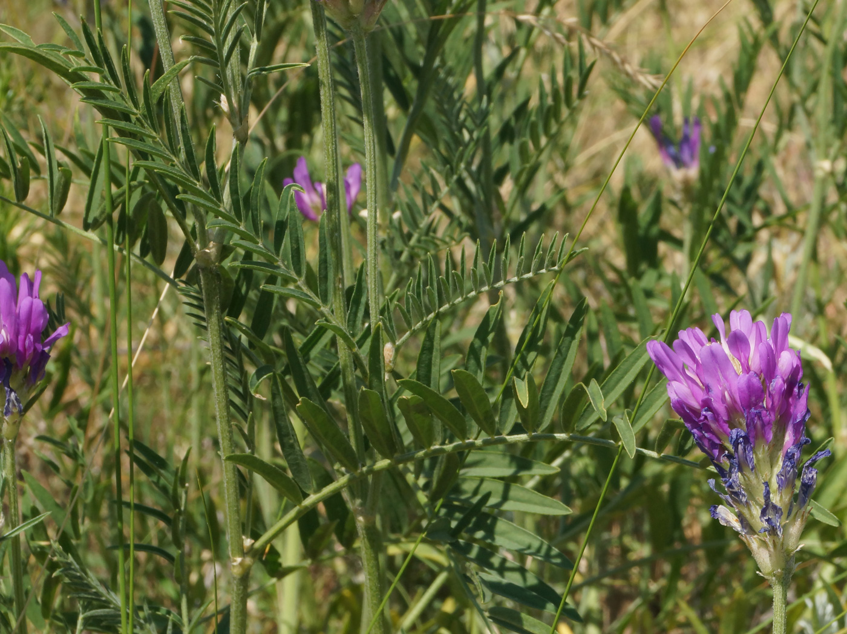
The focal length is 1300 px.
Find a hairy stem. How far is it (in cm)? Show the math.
Position in the image: (438, 450)
Edge pixels: (252, 545), (696, 464)
Apparent size = √((696 - 252)² + (545 - 464)²) = 451 px
Physical size ≈ 8.4 cm
Depth = focal length × physical size / apparent size = 1300 × 8.4 / 451 = 24.2 cm
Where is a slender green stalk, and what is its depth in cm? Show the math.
Position in the image: (372, 300)
Edge pixels: (356, 21), (377, 631)
Apparent size = √((377 - 356)² + (631 - 21)²) = 610 px
Physical size ≈ 11.8 cm
Depth = focal length × physical size / apparent size = 1300 × 11.8 / 610 = 25.1 cm
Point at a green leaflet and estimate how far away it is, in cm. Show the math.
Position in the image: (507, 535)
Edge pixels: (441, 508), (572, 564)
Apparent size = √((572 - 441)² + (564 - 508)²) = 142 px
Physical size ≈ 2.8 cm
Depth = focal length × physical size / apparent size = 1300 × 2.8 / 142 = 25.6 cm
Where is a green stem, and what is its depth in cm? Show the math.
Position in the image: (128, 355)
Edge pixels: (128, 0), (132, 631)
Apparent size = √((132 - 128)² + (631 - 0)²) = 631 px
Physical size ≈ 11.7 cm
Depth = focal length × physical size / apparent size = 1300 × 11.7 / 631 = 24.1 cm
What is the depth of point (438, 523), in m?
0.261
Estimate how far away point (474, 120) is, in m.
0.313
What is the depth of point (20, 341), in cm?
23.8
